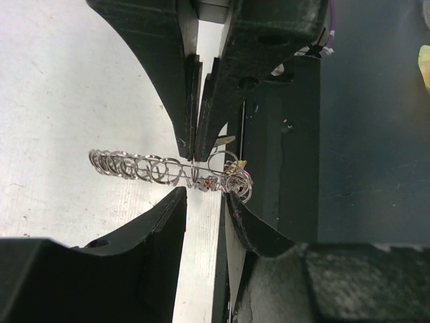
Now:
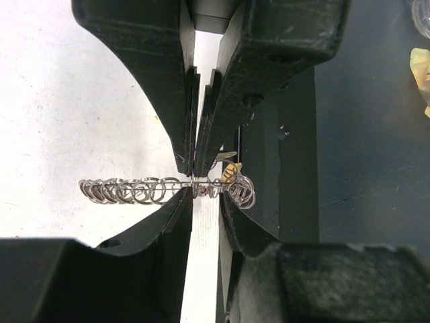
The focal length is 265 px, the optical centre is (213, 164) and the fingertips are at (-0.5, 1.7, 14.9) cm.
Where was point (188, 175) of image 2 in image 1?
[189, 160]
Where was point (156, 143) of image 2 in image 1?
[161, 132]
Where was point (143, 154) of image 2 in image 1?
[148, 142]
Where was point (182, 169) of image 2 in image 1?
[183, 154]
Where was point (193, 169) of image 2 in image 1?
[193, 153]
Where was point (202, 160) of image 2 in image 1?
[202, 144]
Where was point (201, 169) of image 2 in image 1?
[201, 154]
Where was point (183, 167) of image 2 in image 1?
[184, 151]
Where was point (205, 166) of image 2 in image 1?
[205, 150]
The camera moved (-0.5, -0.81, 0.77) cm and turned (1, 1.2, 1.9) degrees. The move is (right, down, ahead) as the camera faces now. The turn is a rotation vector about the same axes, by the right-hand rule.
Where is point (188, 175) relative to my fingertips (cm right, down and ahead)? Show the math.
Same point in image 1: (189, 160)
Lens distortion: small
With the camera's turn undone = (189, 160) rotated by (-1, -1.2, -1.9) degrees = (183, 166)
Disparity in y = 166 - 175 = -9 px, too small to triangulate
Estimated depth ≈ 16.0 cm
Right of the camera = (x - centre x) * depth / focal length = (188 - 213) * 16.0 / 265 = -1.5 cm
Down from the camera = (y - centre y) * depth / focal length = (175 - 164) * 16.0 / 265 = 0.7 cm
From the fingertips = (right, down, depth) - fingertips = (-1.5, 0.7, 16.0) - (-0.5, 1.7, 14.9) = (-1.0, -1.0, 1.1) cm
Is that point where the fingertips would close? maybe
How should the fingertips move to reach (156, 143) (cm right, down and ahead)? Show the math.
Same point in image 1: (161, 132)
Lens distortion: small
With the camera's turn undone = (161, 132) rotated by (-1, -1.2, -1.9) degrees = (154, 138)
Disparity in y = 138 - 143 = -5 px, too small to triangulate
Estimated depth ≈ 40.1 cm
Right of the camera = (x - centre x) * depth / focal length = (156 - 213) * 40.1 / 265 = -8.6 cm
Down from the camera = (y - centre y) * depth / focal length = (143 - 164) * 40.1 / 265 = -3.2 cm
From the fingertips = (right, down, depth) - fingertips = (-8.6, -3.2, 40.1) - (-0.5, 1.7, 14.9) = (-8.1, -4.9, 25.2) cm
Is that point where the fingertips would close? no
